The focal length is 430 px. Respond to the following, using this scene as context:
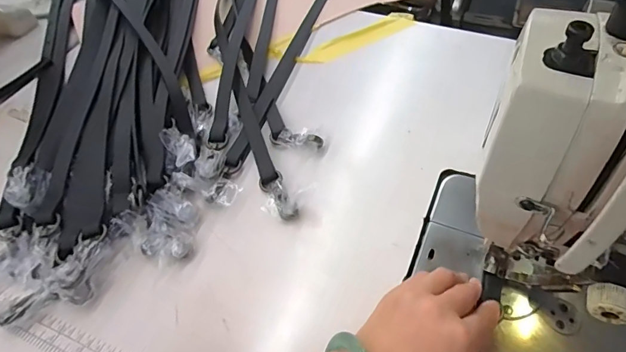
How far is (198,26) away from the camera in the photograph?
581 millimetres

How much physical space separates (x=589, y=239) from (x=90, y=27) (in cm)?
64.9

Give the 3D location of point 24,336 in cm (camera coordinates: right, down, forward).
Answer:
(-22.7, 12.6, 36.0)

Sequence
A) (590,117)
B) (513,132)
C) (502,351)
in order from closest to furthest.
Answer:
(590,117), (513,132), (502,351)

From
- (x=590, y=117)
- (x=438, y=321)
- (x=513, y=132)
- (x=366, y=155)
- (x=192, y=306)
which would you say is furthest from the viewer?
(x=366, y=155)

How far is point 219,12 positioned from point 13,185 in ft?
1.069

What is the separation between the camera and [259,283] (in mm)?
370

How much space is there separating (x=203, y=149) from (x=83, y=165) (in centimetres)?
11.6

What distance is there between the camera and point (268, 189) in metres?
0.418

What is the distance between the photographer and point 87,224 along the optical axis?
1.272ft

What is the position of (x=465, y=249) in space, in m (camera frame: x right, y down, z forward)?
(0.131, 0.062, 0.361)

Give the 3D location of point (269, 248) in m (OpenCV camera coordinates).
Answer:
(-0.037, 0.063, 0.385)

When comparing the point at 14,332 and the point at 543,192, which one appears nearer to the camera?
the point at 543,192

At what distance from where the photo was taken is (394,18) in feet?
1.849

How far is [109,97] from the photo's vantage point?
1.599ft

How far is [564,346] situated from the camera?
1.008 feet

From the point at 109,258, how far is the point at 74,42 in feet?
1.179

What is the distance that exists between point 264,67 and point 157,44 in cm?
14.0

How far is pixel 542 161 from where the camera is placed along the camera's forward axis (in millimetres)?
187

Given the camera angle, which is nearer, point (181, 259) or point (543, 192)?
point (543, 192)

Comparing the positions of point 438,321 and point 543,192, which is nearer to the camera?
point 543,192

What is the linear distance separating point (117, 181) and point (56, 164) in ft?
0.225

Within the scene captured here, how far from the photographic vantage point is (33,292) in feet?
1.190
